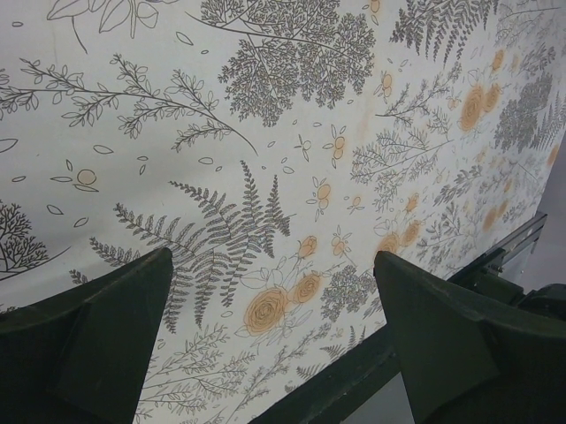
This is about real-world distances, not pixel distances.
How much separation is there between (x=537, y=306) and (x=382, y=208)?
0.322m

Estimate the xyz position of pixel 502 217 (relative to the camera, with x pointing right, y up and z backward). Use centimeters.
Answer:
(35.6, -0.4, -53.9)

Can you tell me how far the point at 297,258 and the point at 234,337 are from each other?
74 millimetres

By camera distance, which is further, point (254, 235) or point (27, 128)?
point (254, 235)

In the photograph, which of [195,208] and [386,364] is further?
[386,364]

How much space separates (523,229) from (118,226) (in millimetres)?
714

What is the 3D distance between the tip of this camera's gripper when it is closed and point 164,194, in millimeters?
69

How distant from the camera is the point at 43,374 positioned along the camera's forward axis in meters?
0.067

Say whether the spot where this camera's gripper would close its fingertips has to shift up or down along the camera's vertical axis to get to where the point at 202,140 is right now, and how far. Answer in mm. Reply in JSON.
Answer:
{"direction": "up", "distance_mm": 57}

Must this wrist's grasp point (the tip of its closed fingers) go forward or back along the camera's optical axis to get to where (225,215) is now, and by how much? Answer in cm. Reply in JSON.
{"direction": "forward", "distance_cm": 5.8}

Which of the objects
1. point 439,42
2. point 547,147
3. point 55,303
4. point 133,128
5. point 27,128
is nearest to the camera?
point 55,303

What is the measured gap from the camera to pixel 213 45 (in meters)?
0.167

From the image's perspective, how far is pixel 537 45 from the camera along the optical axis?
1.299 ft

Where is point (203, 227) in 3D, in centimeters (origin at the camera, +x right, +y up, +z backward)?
(-4.2, -0.7, -20.0)

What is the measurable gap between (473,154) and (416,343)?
1.168ft

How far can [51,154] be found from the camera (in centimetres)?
14.1

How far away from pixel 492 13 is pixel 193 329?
1.212 ft

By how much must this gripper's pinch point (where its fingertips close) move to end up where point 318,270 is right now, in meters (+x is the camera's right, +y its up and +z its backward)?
(0.036, -0.027, -0.135)

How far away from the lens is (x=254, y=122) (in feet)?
0.645

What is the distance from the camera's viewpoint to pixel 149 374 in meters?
0.213

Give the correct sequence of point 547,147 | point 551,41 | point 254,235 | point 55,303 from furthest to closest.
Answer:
point 547,147, point 551,41, point 254,235, point 55,303

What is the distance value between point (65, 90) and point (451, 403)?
16.8 centimetres

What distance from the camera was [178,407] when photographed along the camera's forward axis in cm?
23.9

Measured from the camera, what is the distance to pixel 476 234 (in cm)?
48.9

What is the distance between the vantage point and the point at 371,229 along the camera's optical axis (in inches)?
12.30

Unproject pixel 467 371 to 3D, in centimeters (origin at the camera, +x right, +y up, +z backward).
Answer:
(4.4, -3.6, -7.8)

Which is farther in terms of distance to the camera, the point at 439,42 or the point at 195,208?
the point at 439,42
